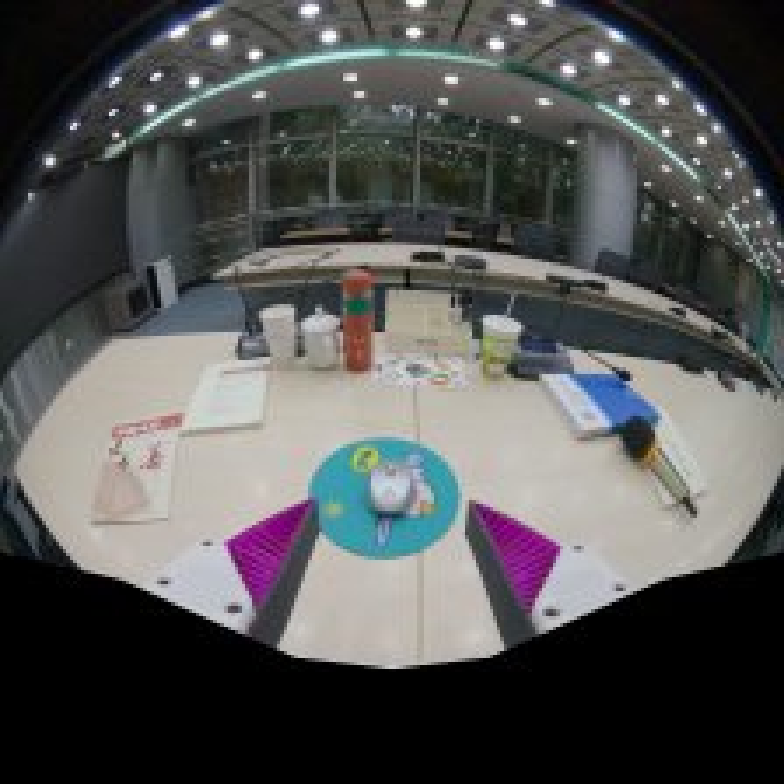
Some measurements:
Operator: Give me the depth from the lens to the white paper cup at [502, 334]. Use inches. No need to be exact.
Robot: around 24 inches
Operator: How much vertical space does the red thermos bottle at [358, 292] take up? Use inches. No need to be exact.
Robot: around 8 inches
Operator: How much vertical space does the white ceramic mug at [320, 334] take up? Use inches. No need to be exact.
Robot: around 5 inches
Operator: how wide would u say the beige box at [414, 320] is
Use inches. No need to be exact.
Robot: around 7 inches
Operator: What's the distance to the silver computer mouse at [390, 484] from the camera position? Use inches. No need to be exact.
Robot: around 16 inches
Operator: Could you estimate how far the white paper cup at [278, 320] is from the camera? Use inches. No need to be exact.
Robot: around 25 inches
